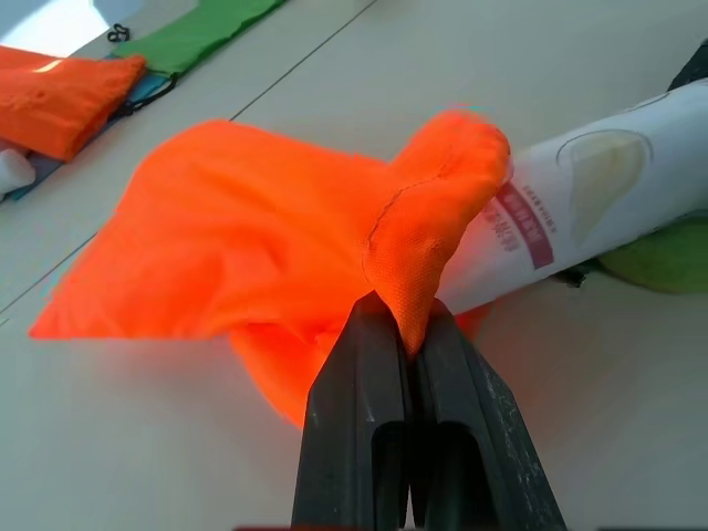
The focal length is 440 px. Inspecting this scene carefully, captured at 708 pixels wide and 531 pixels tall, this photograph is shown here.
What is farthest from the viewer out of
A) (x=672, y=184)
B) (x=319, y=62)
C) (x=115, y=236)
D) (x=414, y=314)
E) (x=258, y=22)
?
(x=258, y=22)

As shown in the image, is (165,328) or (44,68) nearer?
(165,328)

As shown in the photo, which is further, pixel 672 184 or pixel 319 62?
pixel 319 62

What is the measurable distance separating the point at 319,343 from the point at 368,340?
5.9 cm

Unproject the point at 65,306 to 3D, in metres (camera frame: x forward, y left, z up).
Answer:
(0.175, 0.116, -0.016)

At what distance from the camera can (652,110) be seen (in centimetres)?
13.0

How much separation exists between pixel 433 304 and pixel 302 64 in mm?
269

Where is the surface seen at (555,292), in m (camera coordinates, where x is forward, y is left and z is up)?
(0.142, -0.066, -0.008)

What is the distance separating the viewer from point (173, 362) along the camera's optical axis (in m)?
0.170

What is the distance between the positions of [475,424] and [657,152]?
0.107 metres

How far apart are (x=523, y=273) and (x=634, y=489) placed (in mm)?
59

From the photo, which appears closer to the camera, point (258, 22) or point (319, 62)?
point (319, 62)

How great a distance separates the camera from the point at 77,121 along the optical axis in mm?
324

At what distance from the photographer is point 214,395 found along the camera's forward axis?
15.4 cm

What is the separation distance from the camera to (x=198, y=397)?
6.11 inches

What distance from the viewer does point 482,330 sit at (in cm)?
14.0

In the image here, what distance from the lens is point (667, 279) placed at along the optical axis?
0.129 meters

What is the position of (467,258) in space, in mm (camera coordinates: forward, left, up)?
(115, -30, 2)

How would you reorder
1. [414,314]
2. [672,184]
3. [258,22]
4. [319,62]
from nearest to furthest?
[414,314] → [672,184] → [319,62] → [258,22]

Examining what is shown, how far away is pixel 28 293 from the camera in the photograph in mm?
237

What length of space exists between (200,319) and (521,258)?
0.110 meters

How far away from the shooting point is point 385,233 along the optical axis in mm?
85
